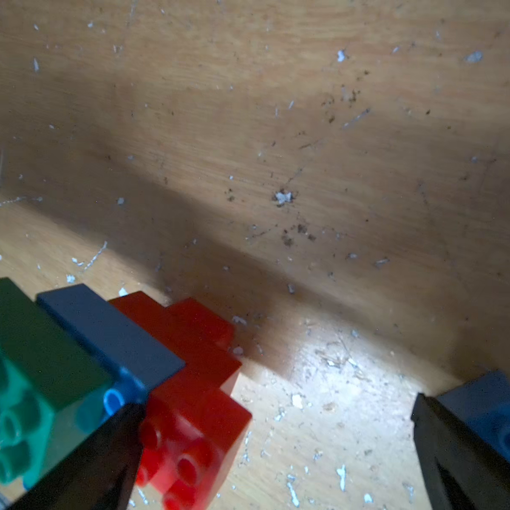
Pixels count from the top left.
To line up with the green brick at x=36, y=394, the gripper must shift left.
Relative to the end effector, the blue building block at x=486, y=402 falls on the right.
